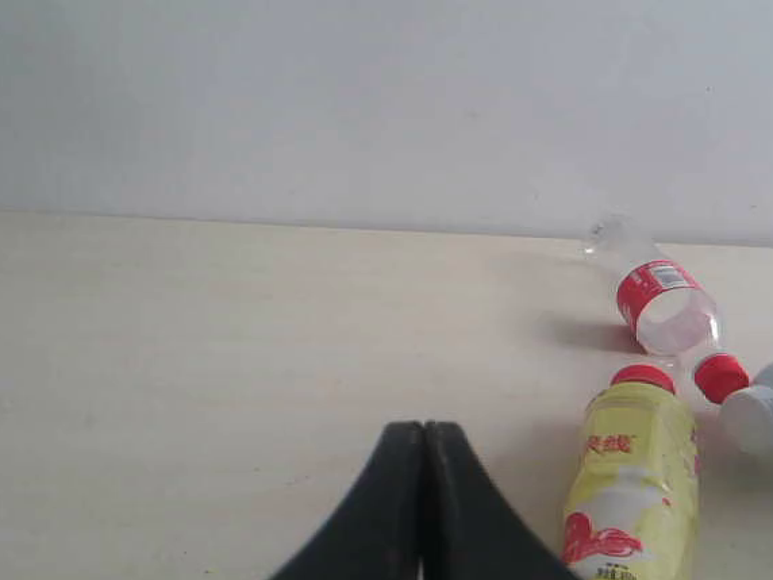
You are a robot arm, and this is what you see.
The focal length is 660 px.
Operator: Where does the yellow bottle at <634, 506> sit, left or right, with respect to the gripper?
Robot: right
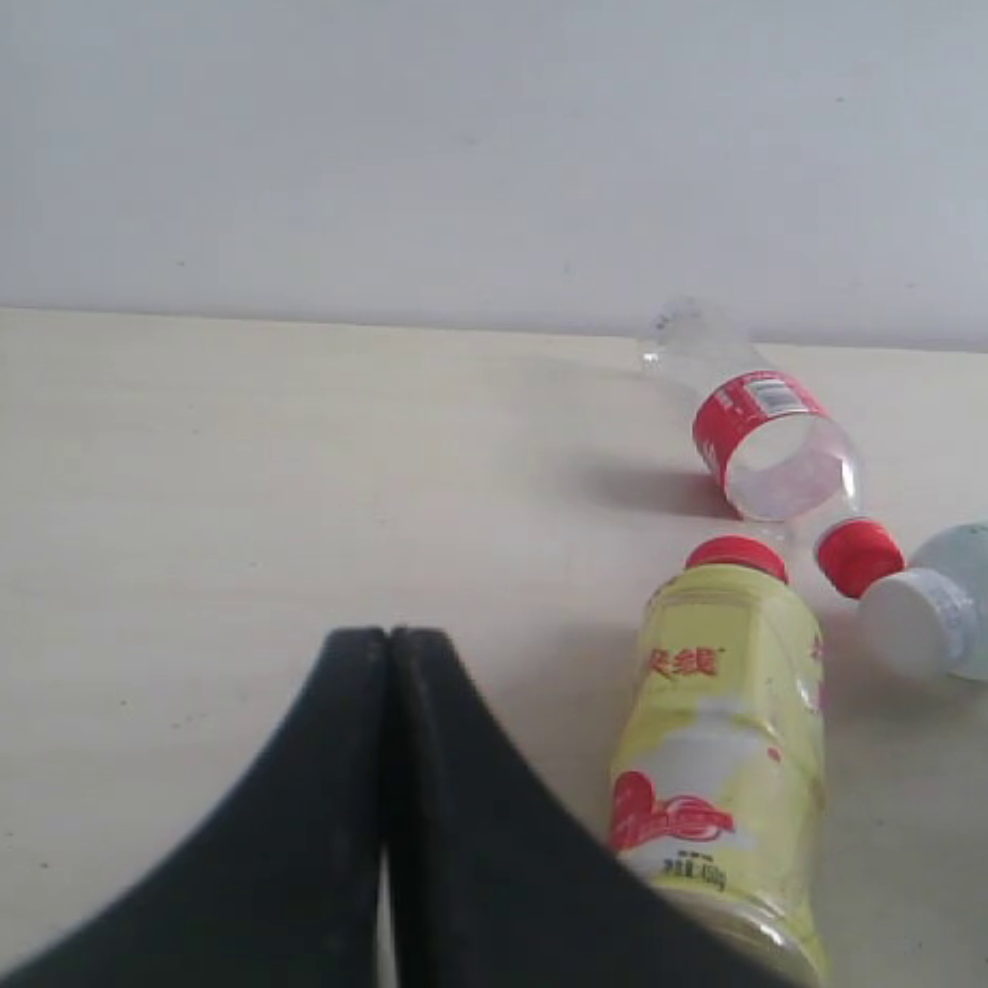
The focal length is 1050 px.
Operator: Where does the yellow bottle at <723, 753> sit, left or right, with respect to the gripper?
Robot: right
